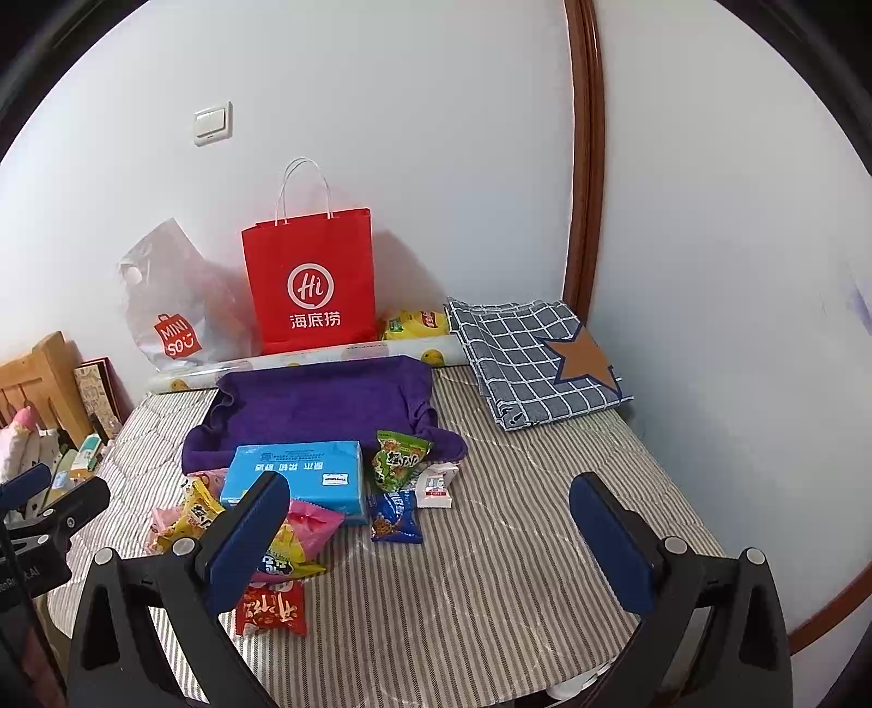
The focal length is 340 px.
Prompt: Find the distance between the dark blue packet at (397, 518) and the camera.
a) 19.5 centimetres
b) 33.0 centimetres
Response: b)

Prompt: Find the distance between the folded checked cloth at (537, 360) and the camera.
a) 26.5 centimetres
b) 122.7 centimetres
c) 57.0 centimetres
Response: c)

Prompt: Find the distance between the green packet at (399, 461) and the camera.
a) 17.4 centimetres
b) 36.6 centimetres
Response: b)

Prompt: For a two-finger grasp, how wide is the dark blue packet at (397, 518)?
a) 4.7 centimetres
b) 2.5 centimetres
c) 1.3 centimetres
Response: a)

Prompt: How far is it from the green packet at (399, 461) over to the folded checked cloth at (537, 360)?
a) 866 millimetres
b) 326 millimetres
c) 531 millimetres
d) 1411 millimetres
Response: b)

